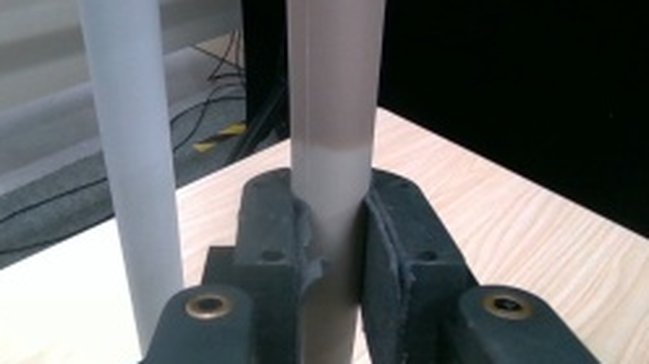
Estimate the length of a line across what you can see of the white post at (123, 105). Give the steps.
Physical span ~ 1.8 cm
Edge pixels: (97, 110), (167, 98)
Span in the image = sqrt((167 - 97)**2 + (110 - 98)**2) = 71 px
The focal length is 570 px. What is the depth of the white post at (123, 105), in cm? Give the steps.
Depth = focal length * physical span / span in the image = 570 * 1.8 / 71 = 14.5 cm
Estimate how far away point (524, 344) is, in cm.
6.5
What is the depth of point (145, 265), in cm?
17.9
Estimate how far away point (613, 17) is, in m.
0.928
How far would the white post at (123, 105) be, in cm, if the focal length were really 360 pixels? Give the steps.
Depth = focal length * physical span / span in the image = 360 * 1.8 / 71 = 9.1 cm
